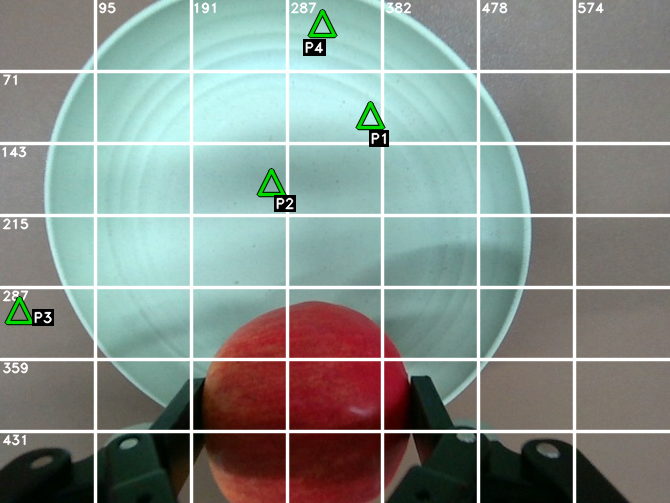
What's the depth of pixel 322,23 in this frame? 6.5 in
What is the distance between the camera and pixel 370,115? 7.2 in
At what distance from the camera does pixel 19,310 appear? 9.5 in
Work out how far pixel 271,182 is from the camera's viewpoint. 7.9 in
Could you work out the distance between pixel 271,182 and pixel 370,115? 2.2 in
